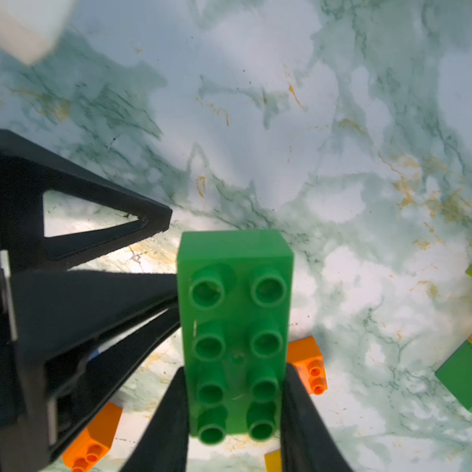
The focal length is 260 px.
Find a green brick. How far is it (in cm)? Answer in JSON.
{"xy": [233, 311], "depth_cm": 7.3}
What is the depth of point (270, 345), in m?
0.077
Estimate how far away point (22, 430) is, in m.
0.061
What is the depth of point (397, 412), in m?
0.236
